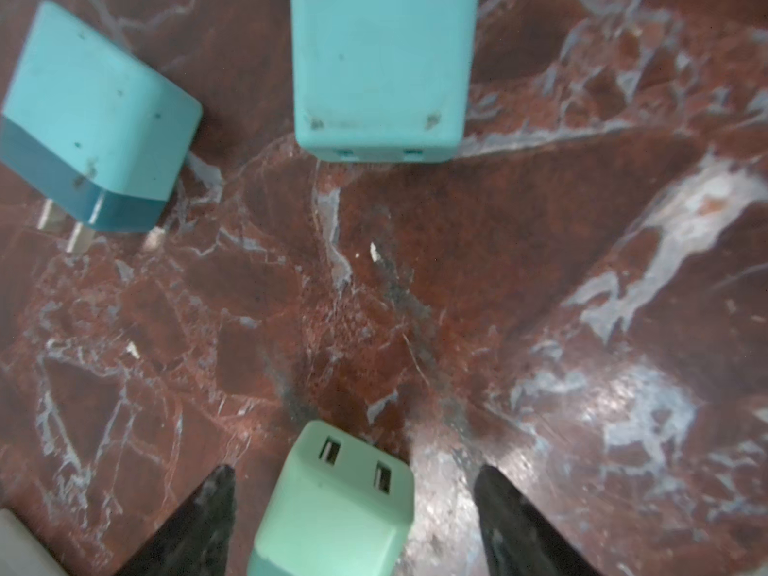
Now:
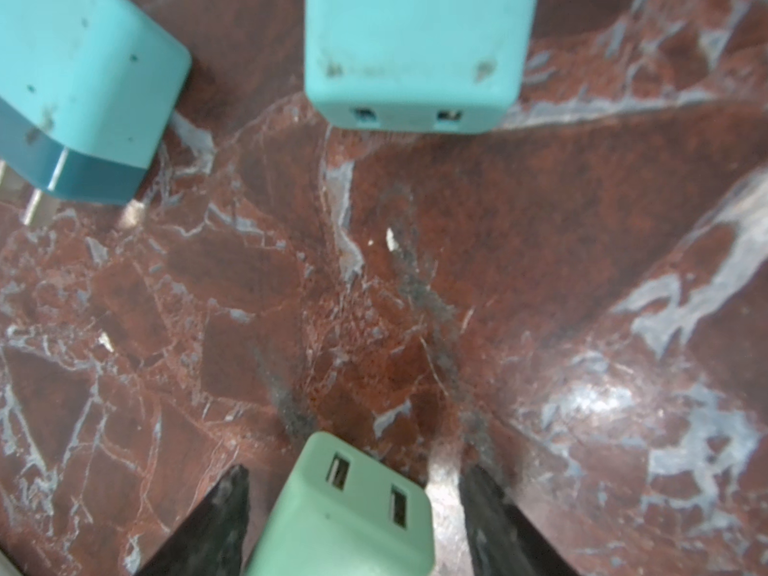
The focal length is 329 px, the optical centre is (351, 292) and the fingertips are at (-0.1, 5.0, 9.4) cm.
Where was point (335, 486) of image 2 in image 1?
[327, 462]
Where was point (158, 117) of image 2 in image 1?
[176, 158]
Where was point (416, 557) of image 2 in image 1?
[397, 515]
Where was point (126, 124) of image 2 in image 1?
[151, 167]
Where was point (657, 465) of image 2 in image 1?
[612, 437]
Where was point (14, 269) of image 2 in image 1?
[53, 290]
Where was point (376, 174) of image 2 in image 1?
[359, 197]
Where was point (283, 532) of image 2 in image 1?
[283, 502]
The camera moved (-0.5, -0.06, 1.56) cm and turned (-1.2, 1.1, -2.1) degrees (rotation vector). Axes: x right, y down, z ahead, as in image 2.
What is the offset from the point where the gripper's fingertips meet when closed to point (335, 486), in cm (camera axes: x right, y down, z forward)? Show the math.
In image 1: (327, 462)
Lens distortion: small
Without the rotation = (327, 462) rotated by (1.2, -1.1, 2.1) degrees = (315, 453)
Shift in y = 453 - 486 = -33 px
Pixels from centre = 453 - 292 = 161 px
Depth = (focal length * move down - pixels from centre * move ahead) / shift = (329 * (-0.06) - 161 * 1.56) / (-33) = (-19.74 - 251.16) / (-33) = -270.9 / (-33) = 8.2 cm
Right of the camera: about -0.4 cm
Down from the camera: about 4.5 cm
Offset = (right, down, depth) - fingertips = (-0.4, 4.5, 8.2) - (-0.1, 5.0, 9.4) = (-0.3, -0.5, -1.2) cm
Between the fingers? maybe
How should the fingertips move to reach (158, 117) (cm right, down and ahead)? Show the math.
In image 1: (176, 158)
Lens distortion: small
Without the rotation = (176, 158) rotated by (1.2, -1.1, 2.1) degrees = (171, 142)
Shift in y = 142 - 117 = 25 px
Pixels from centre = 142 - 292 = -150 px
Depth = (focal length * move down - pixels from centre * move ahead) / shift = (329 * (-0.06) - (-150) * 1.56) / 25 = (-19.74 - (-234)) / 25 = 214.26 / 25 = 8.6 cm
Right of the camera: about -5.0 cm
Down from the camera: about -4.3 cm
Offset = (right, down, depth) - fingertips = (-5.0, -4.3, 8.6) - (-0.1, 5.0, 9.4) = (-4.9, -9.3, -0.8) cm
Between the fingers? no
